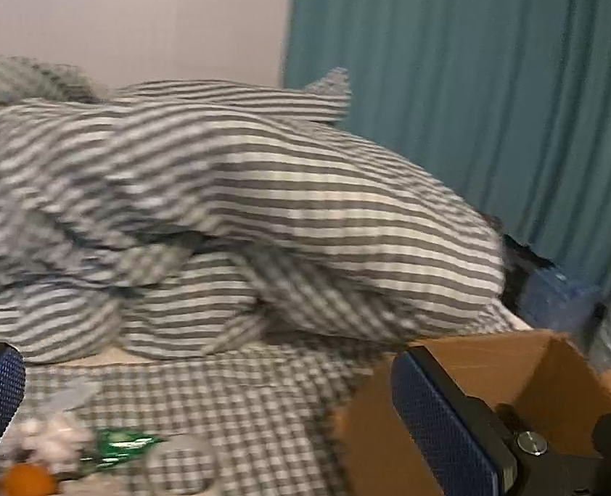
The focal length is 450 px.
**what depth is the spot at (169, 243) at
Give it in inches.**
Approximately 20.3 in.

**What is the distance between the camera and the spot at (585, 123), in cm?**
Approximately 194.7 cm.

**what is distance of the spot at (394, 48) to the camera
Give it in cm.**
Approximately 156.8 cm.

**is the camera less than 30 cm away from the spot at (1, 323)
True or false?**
False.

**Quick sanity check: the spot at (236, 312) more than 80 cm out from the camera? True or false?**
False.

